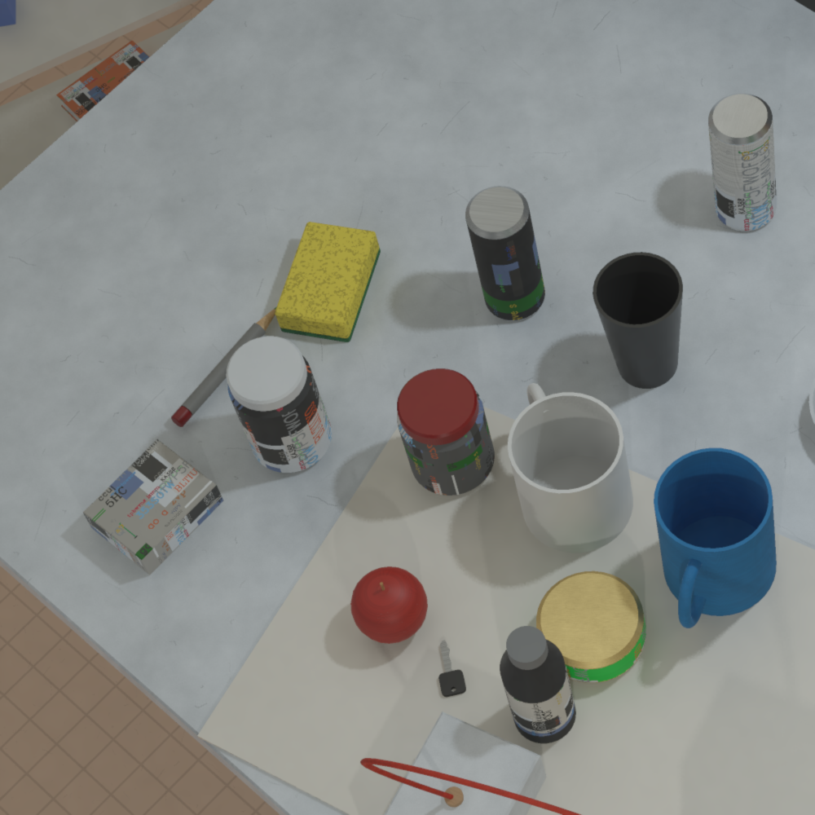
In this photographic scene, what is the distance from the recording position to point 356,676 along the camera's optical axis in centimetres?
199.5

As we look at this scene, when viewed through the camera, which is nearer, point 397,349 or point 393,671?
point 393,671

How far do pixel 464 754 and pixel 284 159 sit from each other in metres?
0.641

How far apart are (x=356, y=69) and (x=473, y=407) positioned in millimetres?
463

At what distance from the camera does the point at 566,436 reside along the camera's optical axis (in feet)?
6.672

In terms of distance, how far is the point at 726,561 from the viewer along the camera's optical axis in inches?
74.51

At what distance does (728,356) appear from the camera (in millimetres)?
2096

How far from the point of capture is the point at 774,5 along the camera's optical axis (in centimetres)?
227.8

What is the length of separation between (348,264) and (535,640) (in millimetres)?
464

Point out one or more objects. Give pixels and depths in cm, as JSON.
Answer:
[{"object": "bottle", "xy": [537, 686], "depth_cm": 185.8}, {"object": "cup", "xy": [641, 301], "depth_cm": 207.4}]

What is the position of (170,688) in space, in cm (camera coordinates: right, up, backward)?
(-19.2, -22.8, -201.8)

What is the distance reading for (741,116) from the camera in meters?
2.055

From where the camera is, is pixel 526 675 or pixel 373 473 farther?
pixel 373 473

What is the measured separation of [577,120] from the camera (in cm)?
224.6

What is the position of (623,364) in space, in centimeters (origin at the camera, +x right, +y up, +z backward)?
(17.9, 3.6, -206.6)

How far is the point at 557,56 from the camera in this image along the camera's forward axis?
7.501ft

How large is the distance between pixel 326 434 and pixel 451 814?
0.373 m
